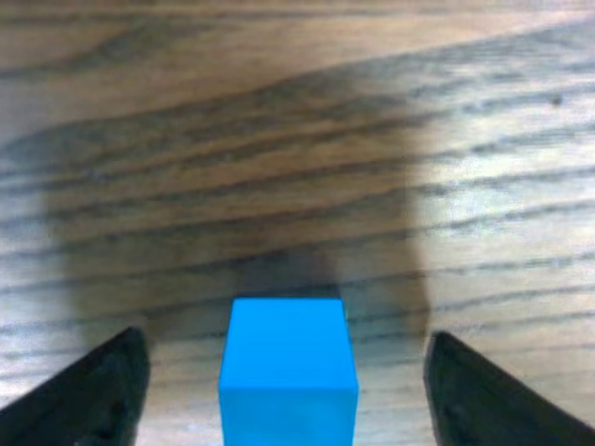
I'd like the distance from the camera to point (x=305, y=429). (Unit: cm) About 7.5 cm
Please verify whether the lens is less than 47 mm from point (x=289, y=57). No
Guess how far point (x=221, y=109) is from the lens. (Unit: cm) About 7.6 cm
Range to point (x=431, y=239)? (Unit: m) About 0.089 m
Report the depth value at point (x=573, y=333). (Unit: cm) About 10.2 cm
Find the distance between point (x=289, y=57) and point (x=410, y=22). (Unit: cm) About 2.2 cm
